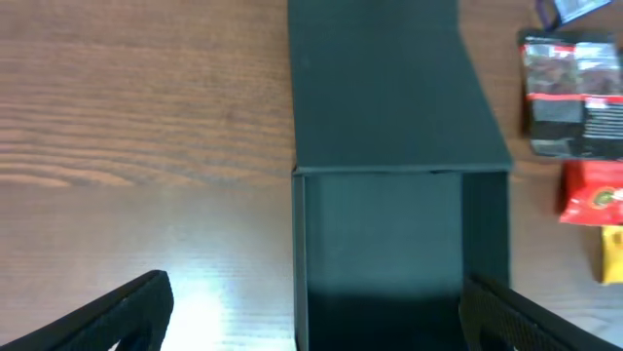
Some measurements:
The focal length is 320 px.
<question>How far do I need to slide sideways to line up with the red packet? A rough figure will do. Reply in plain English.</question>
<answer>Probably 0.32 meters right.</answer>
<question>After a 0.4 meters push forward along its pointing axis, is the end effector still shy of the red packet? Yes or no?</question>
<answer>No.</answer>
